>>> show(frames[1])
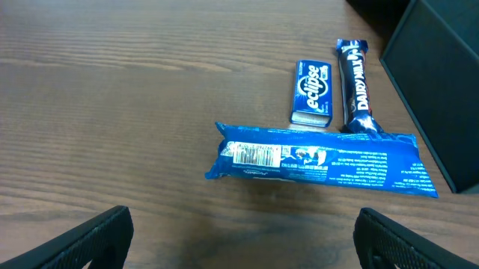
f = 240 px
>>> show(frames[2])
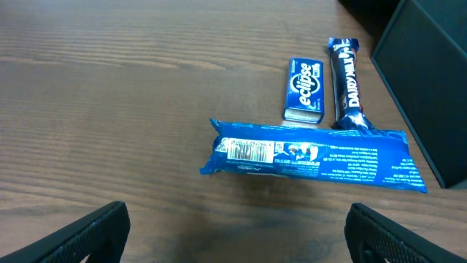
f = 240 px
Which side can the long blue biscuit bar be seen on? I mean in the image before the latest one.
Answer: right
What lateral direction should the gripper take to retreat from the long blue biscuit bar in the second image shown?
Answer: left
